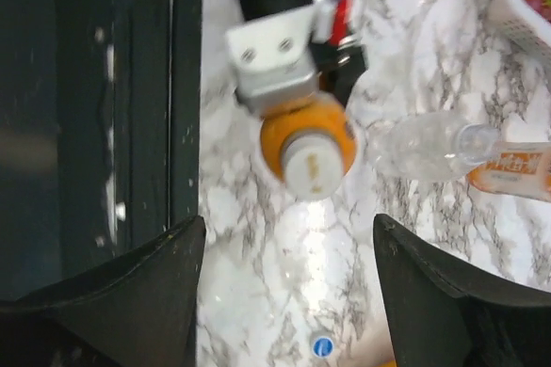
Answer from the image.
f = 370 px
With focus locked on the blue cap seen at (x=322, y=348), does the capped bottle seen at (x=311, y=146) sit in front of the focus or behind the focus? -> In front of the focus.
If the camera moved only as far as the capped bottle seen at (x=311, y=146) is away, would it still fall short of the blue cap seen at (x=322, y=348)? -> Yes.
